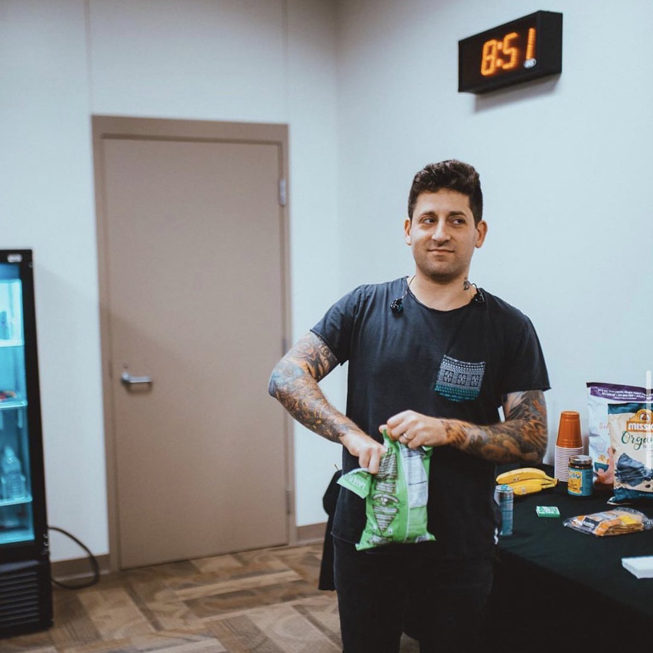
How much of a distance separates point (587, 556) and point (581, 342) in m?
0.91

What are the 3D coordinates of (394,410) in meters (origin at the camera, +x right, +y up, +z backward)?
(0.14, -0.17, -1.64)

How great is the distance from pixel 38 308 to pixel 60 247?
288mm

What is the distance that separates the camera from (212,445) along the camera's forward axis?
3.92 metres

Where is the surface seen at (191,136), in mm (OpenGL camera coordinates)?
(-637, 896, -3797)

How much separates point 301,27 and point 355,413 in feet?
9.34

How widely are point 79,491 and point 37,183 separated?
4.58 feet

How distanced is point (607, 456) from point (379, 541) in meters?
1.15

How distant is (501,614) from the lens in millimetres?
2082

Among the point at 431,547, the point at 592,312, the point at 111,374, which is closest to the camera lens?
the point at 431,547

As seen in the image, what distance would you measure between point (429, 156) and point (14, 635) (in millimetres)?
2521

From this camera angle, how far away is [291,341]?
13.4ft

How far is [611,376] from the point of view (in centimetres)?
254

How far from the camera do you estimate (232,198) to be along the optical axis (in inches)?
153

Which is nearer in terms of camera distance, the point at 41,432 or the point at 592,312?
the point at 592,312

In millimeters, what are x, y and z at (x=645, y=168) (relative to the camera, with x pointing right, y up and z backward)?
(939, 466, -2375)

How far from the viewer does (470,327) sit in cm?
165

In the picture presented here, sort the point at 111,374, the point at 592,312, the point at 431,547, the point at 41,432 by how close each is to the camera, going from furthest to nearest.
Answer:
1. the point at 111,374
2. the point at 41,432
3. the point at 592,312
4. the point at 431,547

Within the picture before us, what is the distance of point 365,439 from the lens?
1.58m

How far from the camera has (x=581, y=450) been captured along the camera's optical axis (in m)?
2.56

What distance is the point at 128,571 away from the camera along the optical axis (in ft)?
12.4

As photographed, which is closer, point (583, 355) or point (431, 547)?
point (431, 547)

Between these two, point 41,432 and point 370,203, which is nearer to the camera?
point 41,432
